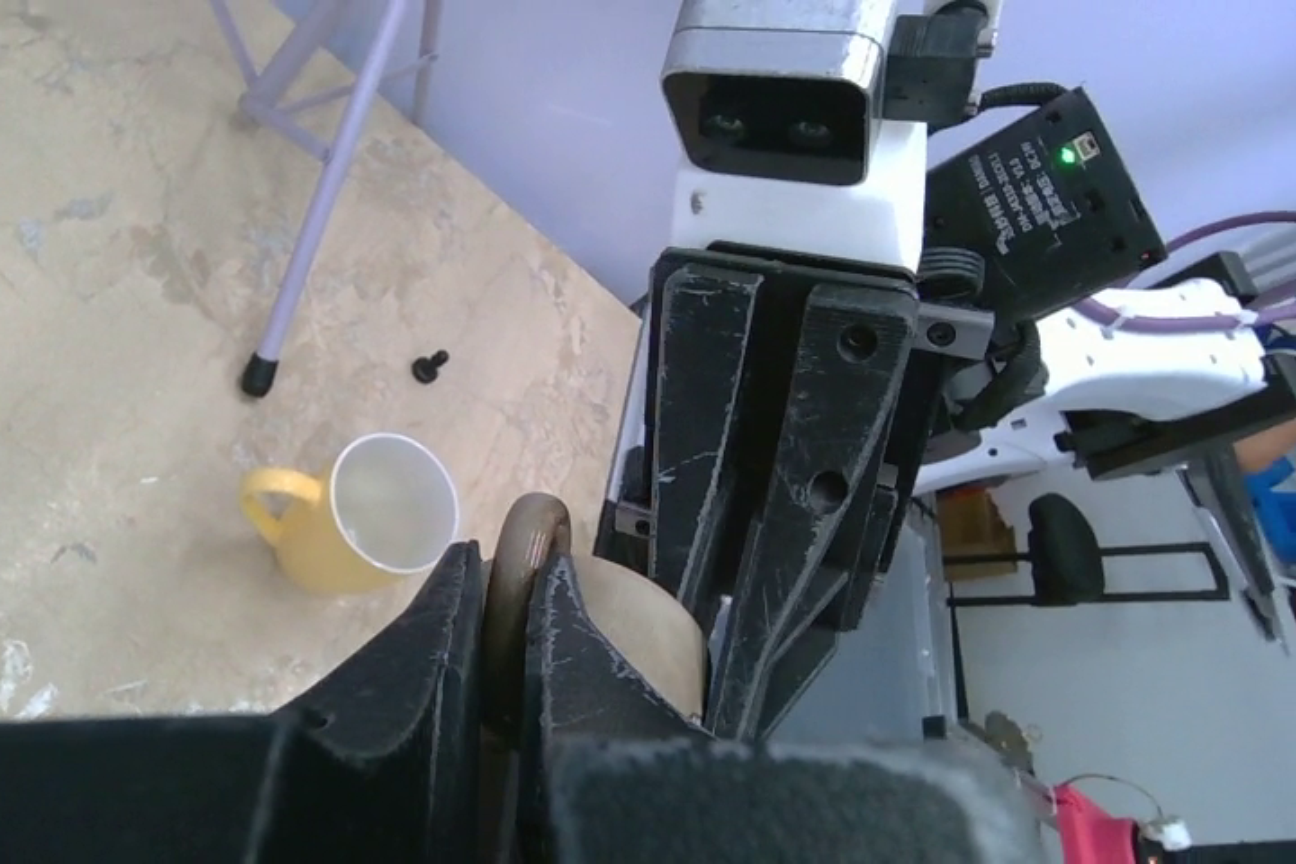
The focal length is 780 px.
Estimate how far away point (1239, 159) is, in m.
0.583
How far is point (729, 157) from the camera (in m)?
0.177
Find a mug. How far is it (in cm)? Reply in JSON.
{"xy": [355, 499], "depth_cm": 47.4}
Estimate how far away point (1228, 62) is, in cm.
53.7
